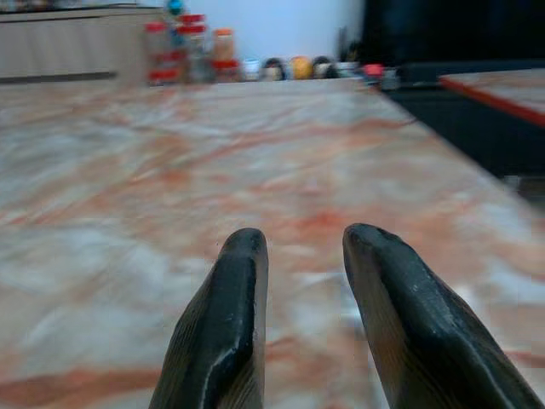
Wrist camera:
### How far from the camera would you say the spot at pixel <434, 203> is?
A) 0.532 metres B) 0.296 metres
B

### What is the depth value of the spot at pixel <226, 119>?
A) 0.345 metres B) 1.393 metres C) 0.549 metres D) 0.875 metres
C

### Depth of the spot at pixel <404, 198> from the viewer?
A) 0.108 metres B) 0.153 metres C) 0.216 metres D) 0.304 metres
D

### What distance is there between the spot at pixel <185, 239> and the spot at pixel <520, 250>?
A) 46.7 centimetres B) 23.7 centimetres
B

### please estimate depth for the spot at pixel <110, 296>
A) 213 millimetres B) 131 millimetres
A

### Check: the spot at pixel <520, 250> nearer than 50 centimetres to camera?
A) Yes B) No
A

